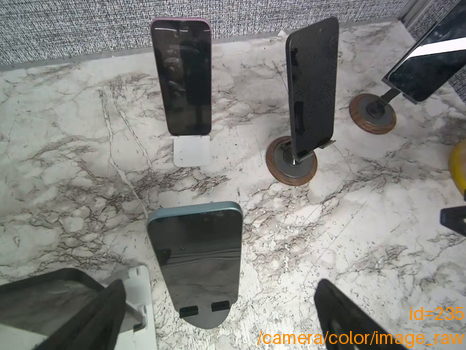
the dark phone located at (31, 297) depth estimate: 13 cm.
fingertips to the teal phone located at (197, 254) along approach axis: 6 cm.
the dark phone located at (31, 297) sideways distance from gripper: Left by 12 cm.
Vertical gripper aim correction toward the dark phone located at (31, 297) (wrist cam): Down.
